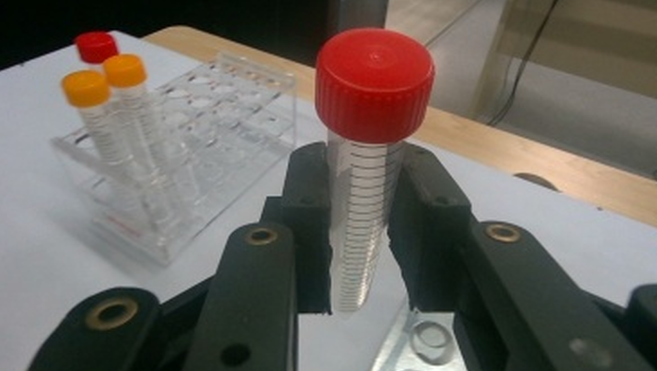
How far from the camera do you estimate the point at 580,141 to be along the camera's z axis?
1.625m

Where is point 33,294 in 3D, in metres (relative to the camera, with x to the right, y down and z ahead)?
(-0.184, 0.068, 0.244)

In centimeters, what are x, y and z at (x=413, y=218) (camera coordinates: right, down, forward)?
(1.7, 0.7, 8.0)

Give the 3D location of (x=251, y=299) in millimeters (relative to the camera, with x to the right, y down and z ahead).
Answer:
(-11, 16, 56)

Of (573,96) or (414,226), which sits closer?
(414,226)

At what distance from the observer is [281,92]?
0.301 m

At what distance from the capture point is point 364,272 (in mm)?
105

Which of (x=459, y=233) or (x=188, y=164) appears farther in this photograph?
(x=188, y=164)

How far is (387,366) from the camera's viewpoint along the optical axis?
0.497 ft

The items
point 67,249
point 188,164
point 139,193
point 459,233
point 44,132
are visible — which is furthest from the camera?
point 44,132

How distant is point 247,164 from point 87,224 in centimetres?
12.5

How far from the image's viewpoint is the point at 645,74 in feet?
3.926

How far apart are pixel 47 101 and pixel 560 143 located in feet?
5.694

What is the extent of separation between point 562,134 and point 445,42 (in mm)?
933

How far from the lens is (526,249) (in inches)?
2.65

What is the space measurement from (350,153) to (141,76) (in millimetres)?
193

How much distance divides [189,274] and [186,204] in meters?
0.047

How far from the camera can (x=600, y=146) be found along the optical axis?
1605mm

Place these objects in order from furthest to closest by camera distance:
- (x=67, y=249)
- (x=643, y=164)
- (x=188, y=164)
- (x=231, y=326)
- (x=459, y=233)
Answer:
(x=643, y=164) > (x=67, y=249) > (x=188, y=164) > (x=459, y=233) > (x=231, y=326)

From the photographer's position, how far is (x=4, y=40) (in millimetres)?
763

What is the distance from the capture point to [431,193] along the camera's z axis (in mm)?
76

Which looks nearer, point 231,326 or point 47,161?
point 231,326

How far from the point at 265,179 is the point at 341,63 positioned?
275mm
